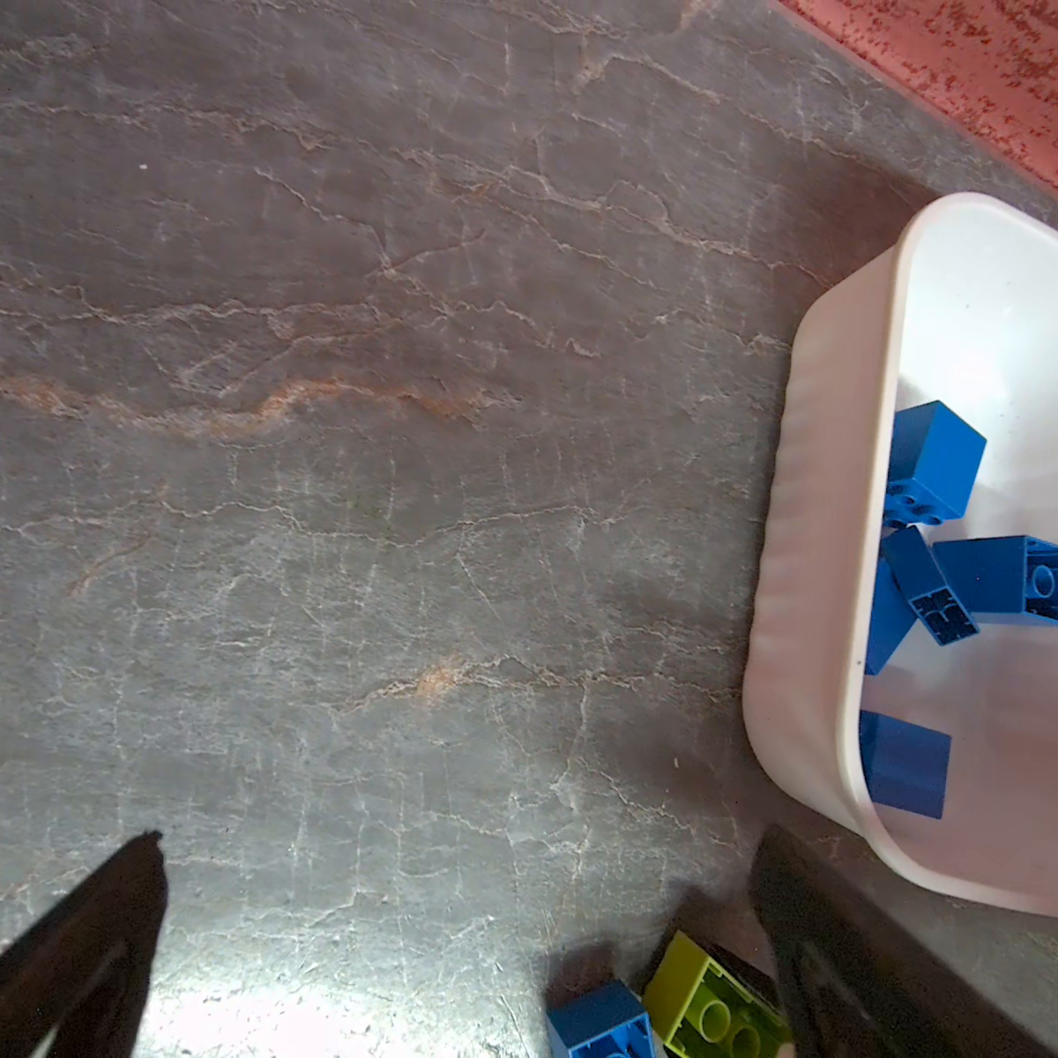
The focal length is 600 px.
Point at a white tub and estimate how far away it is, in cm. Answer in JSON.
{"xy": [987, 317], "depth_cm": 28.6}
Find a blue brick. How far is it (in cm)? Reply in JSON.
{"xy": [904, 751], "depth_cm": 23.7}
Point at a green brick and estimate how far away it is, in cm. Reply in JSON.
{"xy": [710, 1019], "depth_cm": 22.3}
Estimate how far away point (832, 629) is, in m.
0.21
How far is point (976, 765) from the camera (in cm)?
28.1
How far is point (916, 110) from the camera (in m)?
0.33
